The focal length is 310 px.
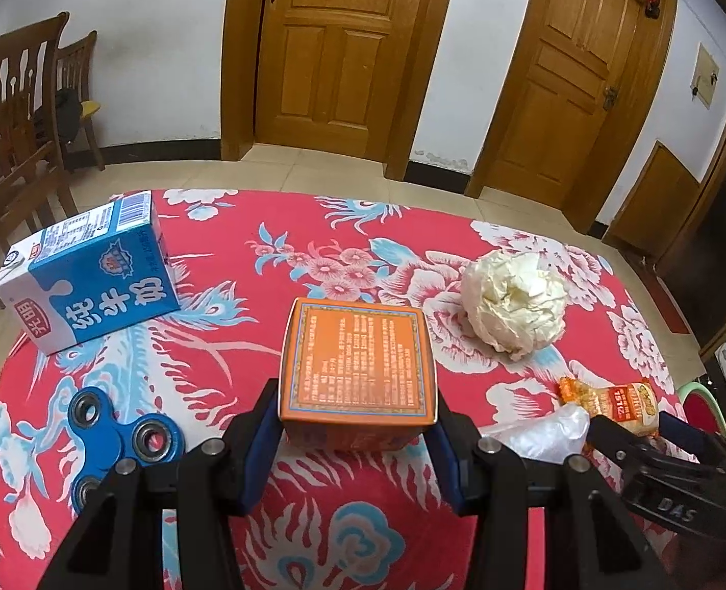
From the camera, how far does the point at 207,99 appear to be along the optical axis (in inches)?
47.78

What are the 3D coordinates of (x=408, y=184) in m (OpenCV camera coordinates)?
(0.242, -0.580, 1.567)

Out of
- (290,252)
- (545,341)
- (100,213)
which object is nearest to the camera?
(100,213)

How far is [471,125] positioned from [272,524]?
5.406 feet

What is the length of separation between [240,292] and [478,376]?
5.93 inches

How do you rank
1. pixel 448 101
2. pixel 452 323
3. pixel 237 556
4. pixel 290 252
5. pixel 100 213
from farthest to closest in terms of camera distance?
pixel 448 101
pixel 290 252
pixel 452 323
pixel 100 213
pixel 237 556

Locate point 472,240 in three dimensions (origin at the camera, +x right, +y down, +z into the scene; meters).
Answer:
(0.098, -0.049, 0.266)

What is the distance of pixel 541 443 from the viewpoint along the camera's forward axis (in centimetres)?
11.1

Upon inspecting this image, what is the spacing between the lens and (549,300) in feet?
0.502

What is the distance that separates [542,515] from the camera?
0.366ft

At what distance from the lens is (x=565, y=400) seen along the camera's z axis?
6.32 inches

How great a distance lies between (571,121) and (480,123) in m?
0.738

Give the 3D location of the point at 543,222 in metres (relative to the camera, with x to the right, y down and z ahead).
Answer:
(1.097, -0.449, 1.648)

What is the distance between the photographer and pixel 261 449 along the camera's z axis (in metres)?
0.076

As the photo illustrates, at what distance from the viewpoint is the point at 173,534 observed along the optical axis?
8.4cm

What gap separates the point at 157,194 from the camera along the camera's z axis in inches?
9.58

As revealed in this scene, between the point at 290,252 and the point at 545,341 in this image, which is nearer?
the point at 545,341

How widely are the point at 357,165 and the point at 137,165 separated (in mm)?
1311

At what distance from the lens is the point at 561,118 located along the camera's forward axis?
1.398 meters

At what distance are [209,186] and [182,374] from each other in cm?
141.9

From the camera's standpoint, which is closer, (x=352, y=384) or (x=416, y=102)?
(x=352, y=384)

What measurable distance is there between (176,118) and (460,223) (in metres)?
1.707

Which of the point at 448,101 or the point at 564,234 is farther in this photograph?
the point at 564,234
